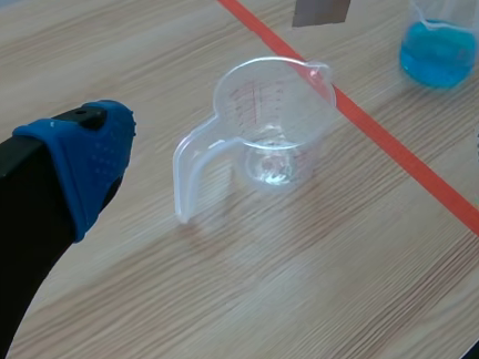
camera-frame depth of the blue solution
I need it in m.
0.428 metres
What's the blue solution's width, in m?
0.073 metres
